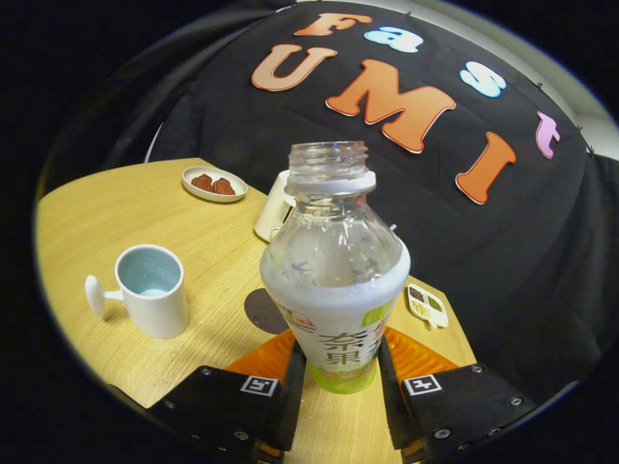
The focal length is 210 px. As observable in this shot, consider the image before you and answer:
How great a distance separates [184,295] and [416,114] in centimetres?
73.7

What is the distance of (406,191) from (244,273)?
0.52 metres

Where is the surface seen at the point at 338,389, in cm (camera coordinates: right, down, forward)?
(1.6, 14.4, 12.2)

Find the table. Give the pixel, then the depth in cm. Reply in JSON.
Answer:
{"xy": [194, 245], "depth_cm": 35.5}

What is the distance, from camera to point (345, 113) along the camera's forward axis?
0.56 m

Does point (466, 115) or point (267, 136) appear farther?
point (267, 136)

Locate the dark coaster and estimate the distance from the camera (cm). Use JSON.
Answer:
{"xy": [263, 312], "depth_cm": 29.4}

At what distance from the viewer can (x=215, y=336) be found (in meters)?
0.23

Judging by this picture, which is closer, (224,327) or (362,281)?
(362,281)

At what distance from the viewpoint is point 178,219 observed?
0.40 metres

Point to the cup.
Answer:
(149, 290)

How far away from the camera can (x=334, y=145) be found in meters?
0.07

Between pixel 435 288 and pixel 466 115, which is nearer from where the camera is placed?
pixel 466 115

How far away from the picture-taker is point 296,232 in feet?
0.25

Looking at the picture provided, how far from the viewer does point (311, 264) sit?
0.228 ft

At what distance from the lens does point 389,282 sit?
0.07 meters

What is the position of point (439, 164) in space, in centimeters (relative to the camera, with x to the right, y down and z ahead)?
(38.5, -24.5, 52.6)

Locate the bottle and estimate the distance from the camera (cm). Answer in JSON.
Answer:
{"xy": [336, 278], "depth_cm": 6.6}

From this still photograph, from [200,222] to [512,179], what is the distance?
0.94 meters

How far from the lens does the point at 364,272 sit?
0.217 feet

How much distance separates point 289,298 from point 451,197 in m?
0.67
